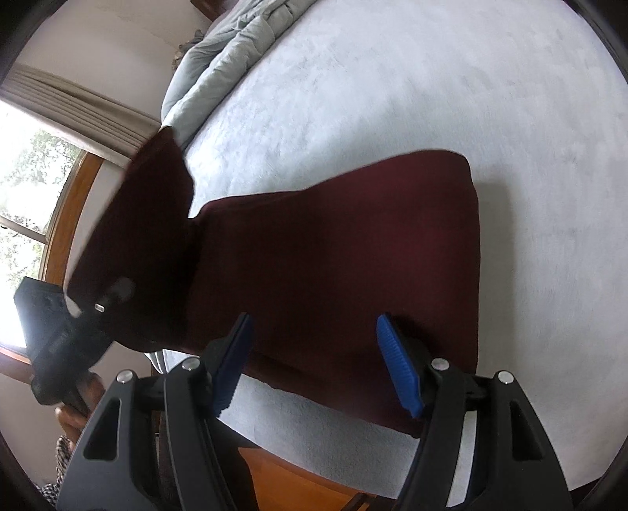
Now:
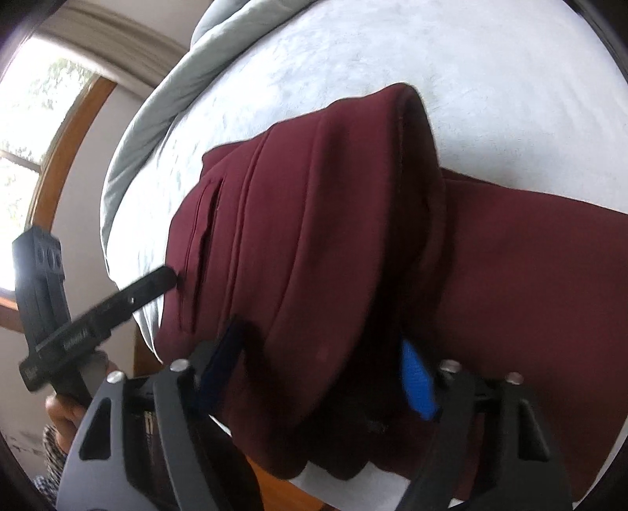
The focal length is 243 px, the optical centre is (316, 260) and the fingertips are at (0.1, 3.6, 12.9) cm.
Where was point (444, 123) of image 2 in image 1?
[306, 160]
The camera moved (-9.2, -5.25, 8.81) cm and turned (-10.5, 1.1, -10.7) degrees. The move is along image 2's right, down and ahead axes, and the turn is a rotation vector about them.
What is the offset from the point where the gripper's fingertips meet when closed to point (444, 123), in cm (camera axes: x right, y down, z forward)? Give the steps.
Same point in image 1: (306, 160)
Lens distortion: too large to triangulate
Depth by eye ≈ 14.8 cm
Right of the camera ≈ 10.1 cm
Down from the camera ≈ -10.6 cm
Offset = (right, down, depth) - fingertips = (10.1, -10.6, 14.8) - (0.1, 3.6, 12.9) = (10.0, -14.2, 1.9) cm
Between the fingers? no
